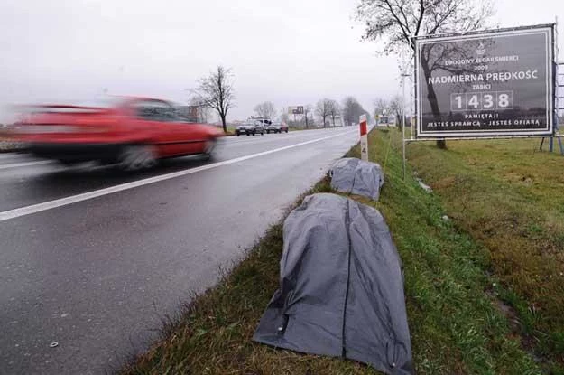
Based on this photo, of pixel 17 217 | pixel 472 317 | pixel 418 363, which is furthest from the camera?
pixel 17 217

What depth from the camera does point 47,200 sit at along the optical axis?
449 cm

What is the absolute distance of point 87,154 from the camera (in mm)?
5719

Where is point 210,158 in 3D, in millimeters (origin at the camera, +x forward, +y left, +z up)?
(9375, 1880, 762)

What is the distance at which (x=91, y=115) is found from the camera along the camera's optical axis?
5.77 meters

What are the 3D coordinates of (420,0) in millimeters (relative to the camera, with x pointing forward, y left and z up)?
(19047, -7398, 10009)

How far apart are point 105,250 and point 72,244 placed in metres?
0.35

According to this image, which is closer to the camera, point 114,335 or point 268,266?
point 114,335

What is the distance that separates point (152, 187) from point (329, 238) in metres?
3.92

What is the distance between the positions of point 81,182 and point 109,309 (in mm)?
4164

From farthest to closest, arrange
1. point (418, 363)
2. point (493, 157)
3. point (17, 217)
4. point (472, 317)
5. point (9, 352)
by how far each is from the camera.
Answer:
point (493, 157), point (17, 217), point (472, 317), point (418, 363), point (9, 352)

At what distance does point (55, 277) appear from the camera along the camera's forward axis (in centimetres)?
251

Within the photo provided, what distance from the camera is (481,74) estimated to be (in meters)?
7.39

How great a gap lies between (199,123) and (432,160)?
8.25m

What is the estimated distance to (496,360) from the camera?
9.04ft

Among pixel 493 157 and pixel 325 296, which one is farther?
pixel 493 157

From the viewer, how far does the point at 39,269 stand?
262 centimetres

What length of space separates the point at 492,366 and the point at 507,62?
22.4 ft

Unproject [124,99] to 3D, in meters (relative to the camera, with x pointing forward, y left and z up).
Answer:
(6.39, 2.84, 1.57)

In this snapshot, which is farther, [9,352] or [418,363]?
[418,363]

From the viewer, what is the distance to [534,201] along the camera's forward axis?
22.2ft

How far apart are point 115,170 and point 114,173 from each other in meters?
0.40

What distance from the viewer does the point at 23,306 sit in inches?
84.5
